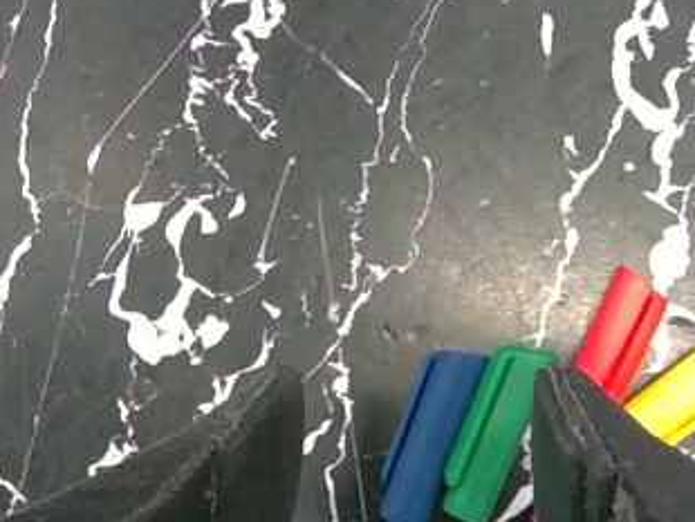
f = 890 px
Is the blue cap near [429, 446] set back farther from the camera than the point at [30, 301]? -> Nope
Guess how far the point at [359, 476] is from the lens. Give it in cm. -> 20.5 cm from the camera.
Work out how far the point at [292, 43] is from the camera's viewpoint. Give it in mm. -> I'd say 222 mm.
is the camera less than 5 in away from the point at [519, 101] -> Nope
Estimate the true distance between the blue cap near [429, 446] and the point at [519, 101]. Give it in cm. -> 8.4 cm or so.
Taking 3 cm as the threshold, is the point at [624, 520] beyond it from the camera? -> Yep
